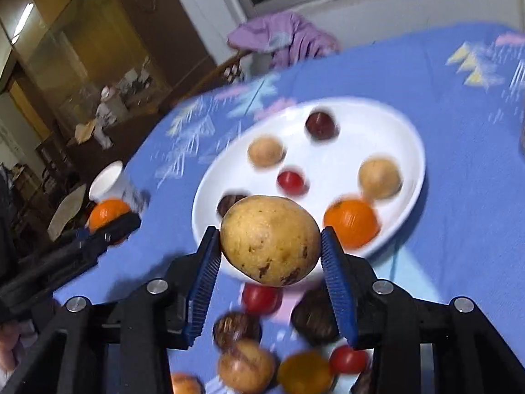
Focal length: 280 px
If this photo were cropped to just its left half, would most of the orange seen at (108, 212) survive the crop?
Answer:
yes
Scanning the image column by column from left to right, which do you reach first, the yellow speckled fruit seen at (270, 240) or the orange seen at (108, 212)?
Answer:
the orange
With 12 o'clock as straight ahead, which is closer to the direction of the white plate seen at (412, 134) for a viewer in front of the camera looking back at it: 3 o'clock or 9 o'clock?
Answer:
9 o'clock
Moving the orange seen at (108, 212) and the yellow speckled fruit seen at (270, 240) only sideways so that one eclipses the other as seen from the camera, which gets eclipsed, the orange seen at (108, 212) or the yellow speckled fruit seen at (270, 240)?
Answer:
the orange
